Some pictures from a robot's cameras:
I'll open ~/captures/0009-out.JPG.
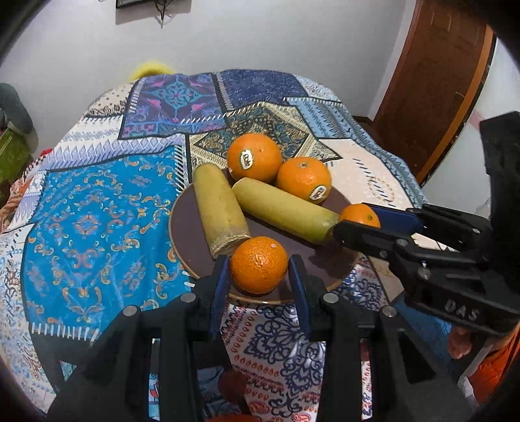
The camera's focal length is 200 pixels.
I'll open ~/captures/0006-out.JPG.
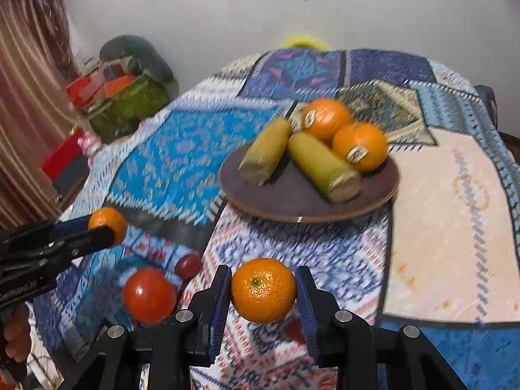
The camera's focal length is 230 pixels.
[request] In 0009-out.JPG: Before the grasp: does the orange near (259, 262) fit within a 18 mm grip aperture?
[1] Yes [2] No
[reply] 2
